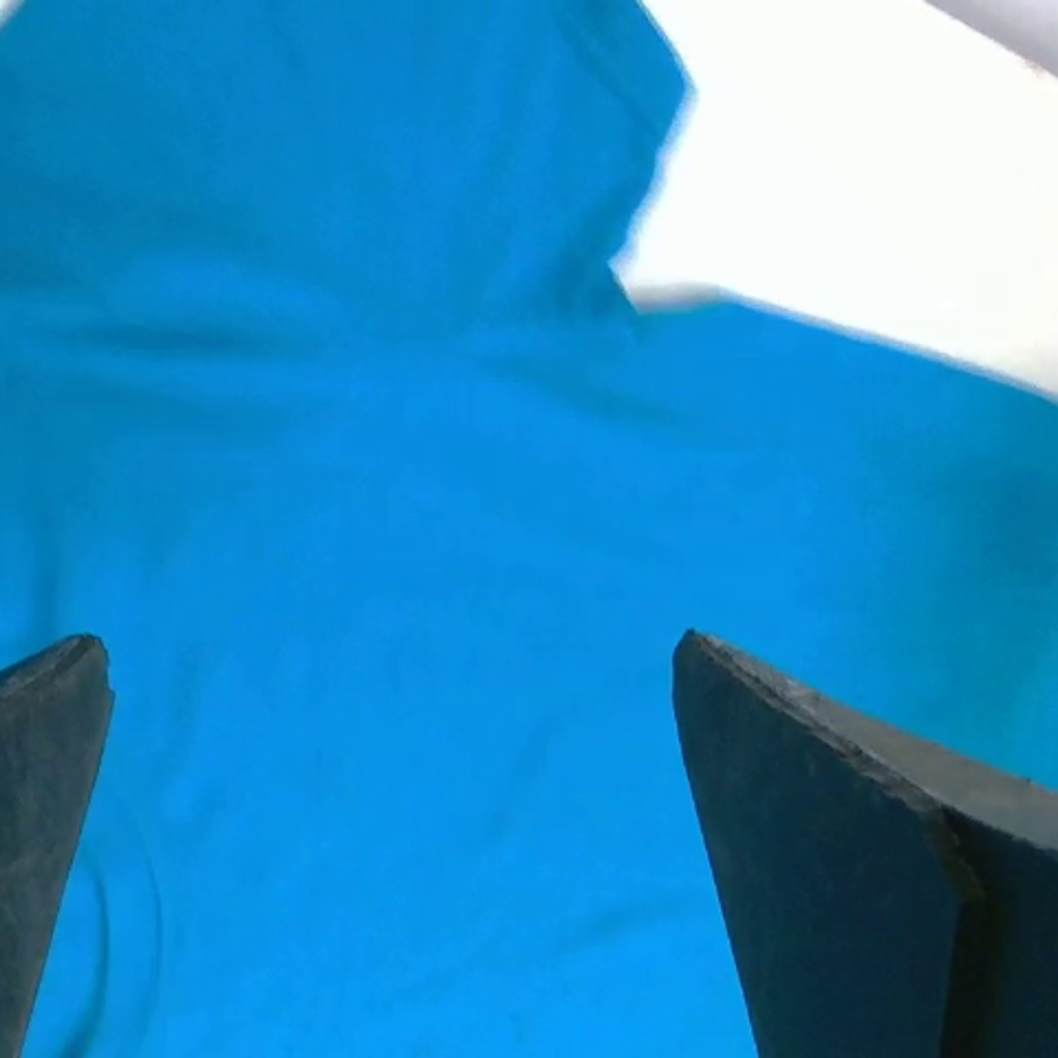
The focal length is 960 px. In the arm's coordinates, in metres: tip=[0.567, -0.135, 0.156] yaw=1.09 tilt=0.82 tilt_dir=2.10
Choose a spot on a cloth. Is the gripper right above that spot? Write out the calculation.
Cloth: at (245, 408)
Spot straight below the gripper: (163, 519)
Error right in the image ≈ 0.023 m
Error up in the image ≈ 0.029 m
Image right, in the arm's axes = (cos(yaw), sin(yaw)) = (cos(1.09), sin(1.09)) = (0.462, 0.887)
Image up, in the arm's axes = (-sin(yaw), cos(yaw)) = (-0.887, 0.462)
Move = error right * image right + error up * image up = 0.023 * (0.462, 0.887) + 0.029 * (-0.887, 0.462) = (-0.015, 0.034) m
Target = tip + move = (0.567, -0.135) + (-0.015, 0.034) = (0.552, -0.101) m
Length of the move = sqrt((-0.015)^2 + 0.034^2) = 0.037 m
Lined up (within 0.02 m)? 0.037 >= 0.02, so no
